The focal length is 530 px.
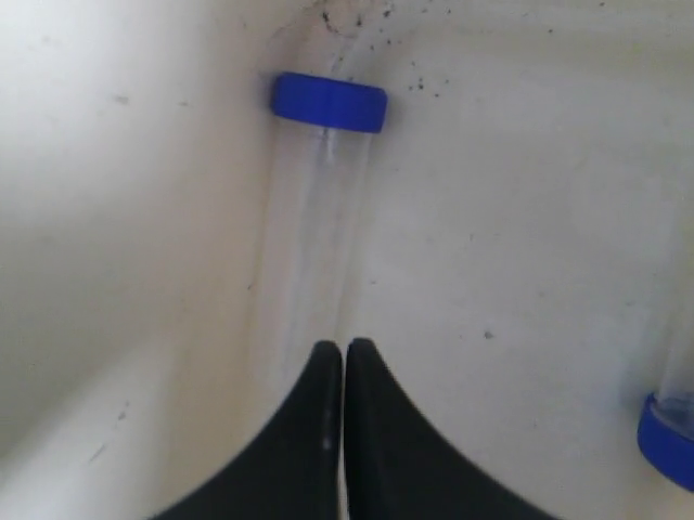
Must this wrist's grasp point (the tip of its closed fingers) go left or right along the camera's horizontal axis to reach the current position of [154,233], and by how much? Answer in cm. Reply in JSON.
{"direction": "left", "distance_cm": 4.5}

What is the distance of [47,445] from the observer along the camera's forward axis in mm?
116

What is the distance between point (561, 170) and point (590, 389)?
0.212 feet

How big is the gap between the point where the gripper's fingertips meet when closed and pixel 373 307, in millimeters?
59

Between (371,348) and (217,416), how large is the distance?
0.307ft

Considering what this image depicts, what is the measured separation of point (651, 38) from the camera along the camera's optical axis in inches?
5.57

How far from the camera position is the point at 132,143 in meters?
0.114

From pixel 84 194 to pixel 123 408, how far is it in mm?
59

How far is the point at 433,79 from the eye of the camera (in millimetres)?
161

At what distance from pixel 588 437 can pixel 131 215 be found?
14.2cm

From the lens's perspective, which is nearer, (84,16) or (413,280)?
(84,16)

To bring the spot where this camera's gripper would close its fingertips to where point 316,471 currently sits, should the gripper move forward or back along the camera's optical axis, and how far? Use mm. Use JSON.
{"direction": "back", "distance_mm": 52}

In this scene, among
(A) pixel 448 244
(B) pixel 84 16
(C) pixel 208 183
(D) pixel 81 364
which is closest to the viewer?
(B) pixel 84 16

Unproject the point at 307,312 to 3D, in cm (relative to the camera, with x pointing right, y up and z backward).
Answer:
(-1.3, -2.6, -18.4)

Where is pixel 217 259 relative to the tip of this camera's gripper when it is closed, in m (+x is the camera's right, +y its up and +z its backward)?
(-0.037, 0.025, -0.038)

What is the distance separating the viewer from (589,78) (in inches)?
5.81

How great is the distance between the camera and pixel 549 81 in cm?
15.1

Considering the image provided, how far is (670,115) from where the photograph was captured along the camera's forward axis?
142 mm

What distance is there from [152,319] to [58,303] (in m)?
0.031

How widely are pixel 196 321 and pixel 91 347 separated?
0.038 meters

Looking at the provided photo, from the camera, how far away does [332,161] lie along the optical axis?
172 millimetres

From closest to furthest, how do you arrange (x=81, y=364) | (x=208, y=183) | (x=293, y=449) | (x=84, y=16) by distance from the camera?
(x=293, y=449) → (x=84, y=16) → (x=81, y=364) → (x=208, y=183)

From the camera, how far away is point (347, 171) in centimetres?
17.2

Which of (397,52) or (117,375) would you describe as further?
(397,52)

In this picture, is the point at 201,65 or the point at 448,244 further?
the point at 448,244

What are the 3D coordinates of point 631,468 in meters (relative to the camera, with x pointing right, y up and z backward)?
(0.083, -0.067, -0.157)

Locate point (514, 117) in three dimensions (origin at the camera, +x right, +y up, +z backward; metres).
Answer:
(0.049, 0.035, -0.155)
